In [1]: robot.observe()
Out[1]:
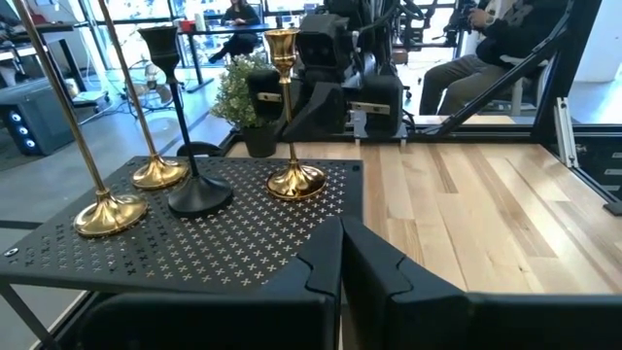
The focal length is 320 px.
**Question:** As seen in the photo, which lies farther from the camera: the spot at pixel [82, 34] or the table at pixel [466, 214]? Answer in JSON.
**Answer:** {"result": "spot at pixel [82, 34]"}

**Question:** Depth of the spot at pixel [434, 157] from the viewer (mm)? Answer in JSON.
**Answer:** {"result_mm": 721}

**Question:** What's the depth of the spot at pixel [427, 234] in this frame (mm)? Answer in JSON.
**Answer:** {"result_mm": 496}

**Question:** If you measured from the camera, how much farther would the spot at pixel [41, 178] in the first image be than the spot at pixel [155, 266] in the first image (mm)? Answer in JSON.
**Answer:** {"result_mm": 2431}

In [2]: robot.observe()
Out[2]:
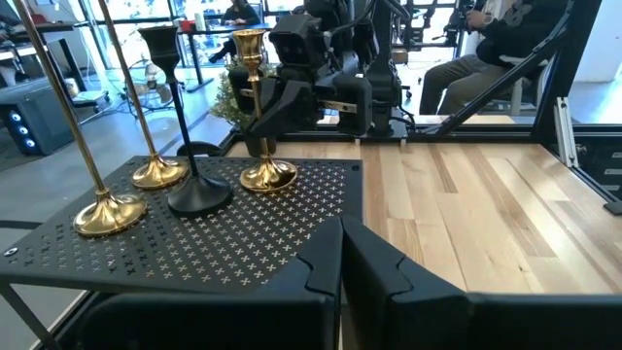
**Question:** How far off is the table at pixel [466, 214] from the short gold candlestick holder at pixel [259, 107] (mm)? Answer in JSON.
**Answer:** {"result_mm": 391}

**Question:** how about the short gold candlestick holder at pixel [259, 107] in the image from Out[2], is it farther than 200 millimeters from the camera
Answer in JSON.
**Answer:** {"result": true}

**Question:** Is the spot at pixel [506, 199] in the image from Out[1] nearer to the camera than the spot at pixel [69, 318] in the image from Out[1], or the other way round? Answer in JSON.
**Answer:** {"result": "spot at pixel [69, 318] in the image from Out[1]"}

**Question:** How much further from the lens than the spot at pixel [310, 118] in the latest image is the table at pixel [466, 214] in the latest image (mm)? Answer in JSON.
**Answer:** {"result_mm": 159}

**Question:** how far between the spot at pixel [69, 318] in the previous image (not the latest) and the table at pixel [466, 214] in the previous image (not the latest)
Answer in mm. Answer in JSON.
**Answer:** {"result_mm": 576}

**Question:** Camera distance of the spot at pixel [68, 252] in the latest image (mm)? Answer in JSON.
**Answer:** {"result_mm": 292}

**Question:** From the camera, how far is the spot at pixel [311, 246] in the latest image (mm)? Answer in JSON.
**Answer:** {"result_mm": 81}

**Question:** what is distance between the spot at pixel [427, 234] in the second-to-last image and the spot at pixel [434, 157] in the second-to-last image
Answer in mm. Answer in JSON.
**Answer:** {"result_mm": 282}

